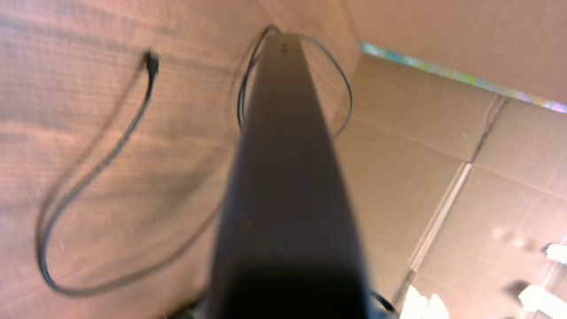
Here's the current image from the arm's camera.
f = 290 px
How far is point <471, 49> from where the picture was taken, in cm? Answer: 68.0 cm
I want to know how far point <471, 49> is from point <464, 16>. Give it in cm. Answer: 15.0 cm
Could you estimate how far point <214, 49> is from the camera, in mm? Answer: 379 mm
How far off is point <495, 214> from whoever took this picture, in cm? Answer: 84.7 cm
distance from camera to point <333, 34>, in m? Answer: 0.705 m
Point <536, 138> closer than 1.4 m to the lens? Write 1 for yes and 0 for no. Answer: 1
